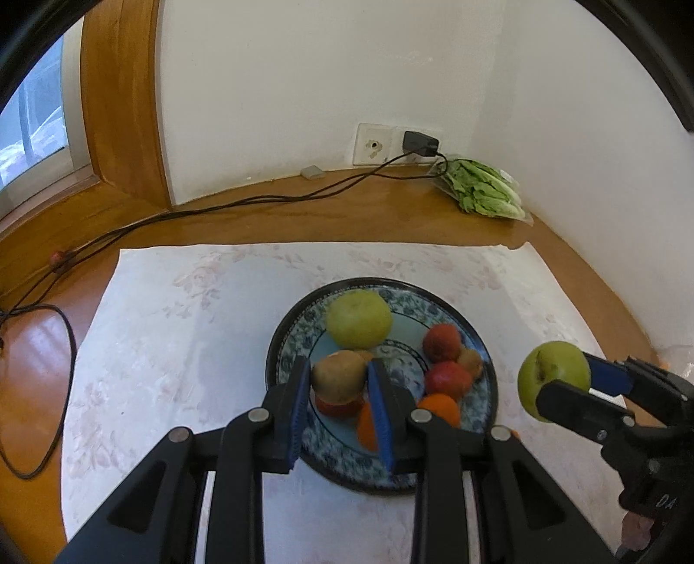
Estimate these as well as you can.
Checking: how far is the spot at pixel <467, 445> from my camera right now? Roughly 6.6cm.
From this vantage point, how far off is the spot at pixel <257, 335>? Roughly 19.9cm.
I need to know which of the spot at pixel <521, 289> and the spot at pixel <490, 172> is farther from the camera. The spot at pixel <490, 172>.
